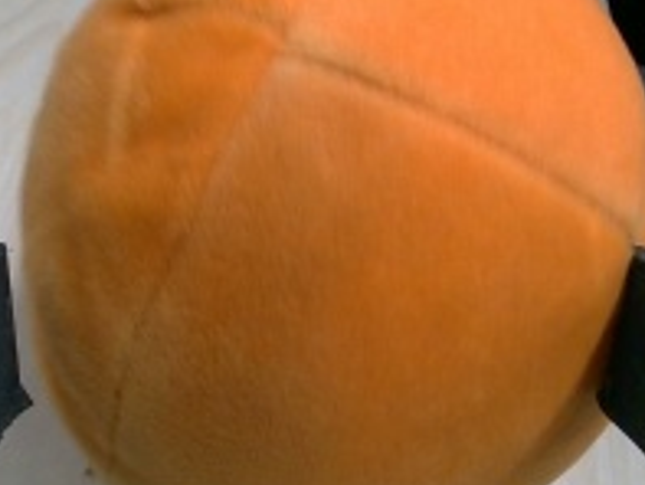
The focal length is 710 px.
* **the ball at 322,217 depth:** 7.7 cm
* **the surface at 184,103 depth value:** 7.8 cm
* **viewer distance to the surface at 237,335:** 7.9 cm
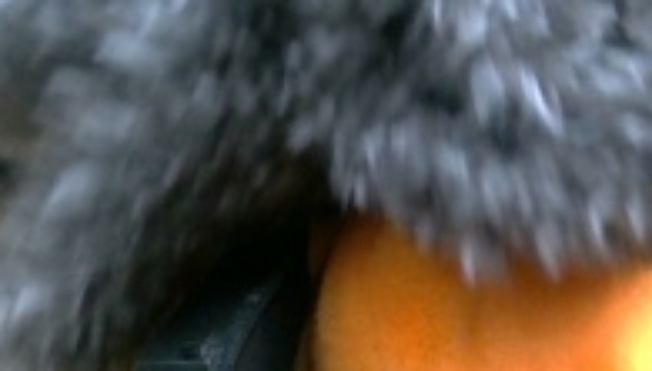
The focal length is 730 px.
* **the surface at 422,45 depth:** 7.5 cm
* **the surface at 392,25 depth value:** 7.7 cm
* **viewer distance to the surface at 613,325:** 6.8 cm
